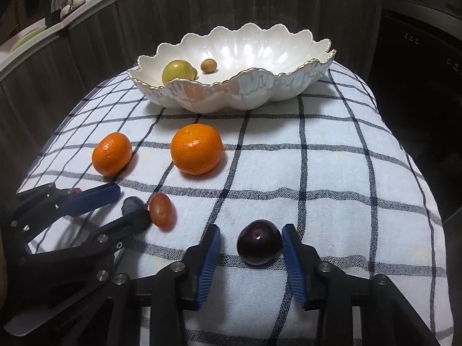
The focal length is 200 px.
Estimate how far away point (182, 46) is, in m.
0.298
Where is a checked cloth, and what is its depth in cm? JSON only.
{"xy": [328, 160], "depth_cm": 16.5}
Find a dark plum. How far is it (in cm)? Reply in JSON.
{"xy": [259, 245], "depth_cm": 10.4}
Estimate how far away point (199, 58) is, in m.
0.317
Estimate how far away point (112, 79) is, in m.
0.365
